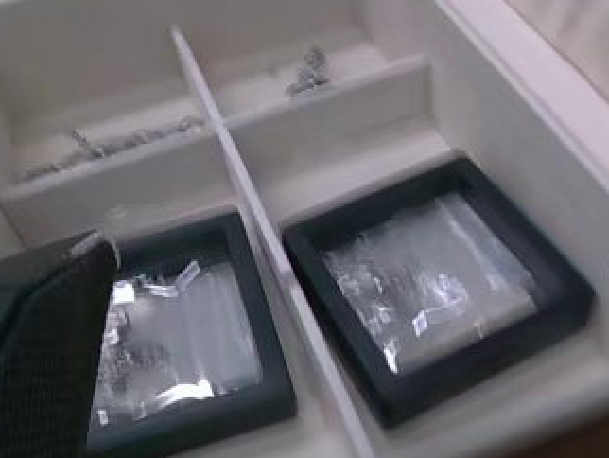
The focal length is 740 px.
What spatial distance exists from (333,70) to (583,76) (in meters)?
0.11

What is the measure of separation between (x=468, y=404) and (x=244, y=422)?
0.06 m

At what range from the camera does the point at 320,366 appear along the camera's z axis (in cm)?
18.6

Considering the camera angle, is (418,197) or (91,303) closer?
(91,303)

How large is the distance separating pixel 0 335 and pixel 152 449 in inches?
5.39

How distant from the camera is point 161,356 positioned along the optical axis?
215 millimetres

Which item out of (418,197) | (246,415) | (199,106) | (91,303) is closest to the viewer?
(91,303)

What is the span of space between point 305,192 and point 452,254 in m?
0.06

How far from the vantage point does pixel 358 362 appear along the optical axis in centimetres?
19.4

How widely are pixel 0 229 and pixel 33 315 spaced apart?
16.8 cm

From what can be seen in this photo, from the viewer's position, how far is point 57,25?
27.0cm

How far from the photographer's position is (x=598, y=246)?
0.20m

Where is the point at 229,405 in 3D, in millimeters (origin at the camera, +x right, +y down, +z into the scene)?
(-19, 46, 194)

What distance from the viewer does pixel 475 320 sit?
20.8 centimetres

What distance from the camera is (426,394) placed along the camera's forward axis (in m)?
0.19

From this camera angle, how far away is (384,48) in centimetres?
29.4

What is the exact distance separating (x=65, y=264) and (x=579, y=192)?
0.513 ft

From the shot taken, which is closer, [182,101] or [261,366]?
[261,366]

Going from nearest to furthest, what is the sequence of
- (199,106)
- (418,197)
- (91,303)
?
(91,303), (418,197), (199,106)

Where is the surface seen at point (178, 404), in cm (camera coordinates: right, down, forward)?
(-3.4, 4.7, 20.2)

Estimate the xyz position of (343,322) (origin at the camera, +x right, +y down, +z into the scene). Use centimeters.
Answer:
(1.0, 2.5, 19.9)

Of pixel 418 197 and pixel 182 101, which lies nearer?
pixel 418 197

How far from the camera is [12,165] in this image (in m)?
0.27
